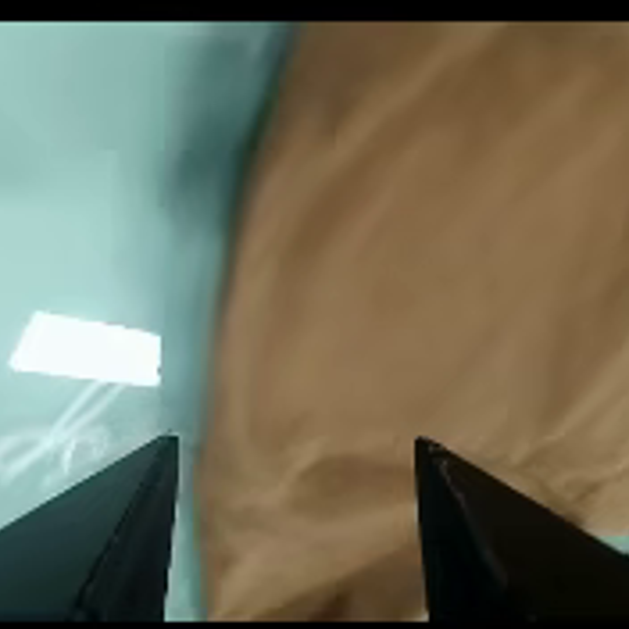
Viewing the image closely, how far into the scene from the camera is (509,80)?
8.77 inches

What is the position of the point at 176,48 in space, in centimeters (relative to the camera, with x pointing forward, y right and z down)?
(17.3, -2.7, -5.3)

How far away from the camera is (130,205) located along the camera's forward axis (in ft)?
0.621

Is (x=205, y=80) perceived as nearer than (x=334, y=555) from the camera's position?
Yes

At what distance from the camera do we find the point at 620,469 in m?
0.417

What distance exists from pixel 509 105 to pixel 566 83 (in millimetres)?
19

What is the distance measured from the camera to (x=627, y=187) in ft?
0.908

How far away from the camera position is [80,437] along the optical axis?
8.87 inches

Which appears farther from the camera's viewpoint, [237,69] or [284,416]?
[284,416]

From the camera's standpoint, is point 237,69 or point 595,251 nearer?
point 237,69

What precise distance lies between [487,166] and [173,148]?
3.71 inches

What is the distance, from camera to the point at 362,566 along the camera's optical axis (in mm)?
348

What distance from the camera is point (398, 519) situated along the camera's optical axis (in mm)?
337

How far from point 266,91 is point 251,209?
3.0 cm

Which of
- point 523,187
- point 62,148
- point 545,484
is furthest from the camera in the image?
point 545,484

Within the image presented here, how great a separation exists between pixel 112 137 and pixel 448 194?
0.099m

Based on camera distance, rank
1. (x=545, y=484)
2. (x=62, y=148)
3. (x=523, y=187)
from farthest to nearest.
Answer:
(x=545, y=484)
(x=523, y=187)
(x=62, y=148)

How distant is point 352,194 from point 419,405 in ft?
0.331

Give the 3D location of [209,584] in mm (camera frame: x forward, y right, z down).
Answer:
(299, -37, 95)

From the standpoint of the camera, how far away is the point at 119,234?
7.58 inches

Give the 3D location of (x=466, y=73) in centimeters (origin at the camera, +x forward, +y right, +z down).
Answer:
(21.4, 3.8, -6.0)

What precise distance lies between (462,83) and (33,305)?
0.117 meters

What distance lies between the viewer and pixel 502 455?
0.348m
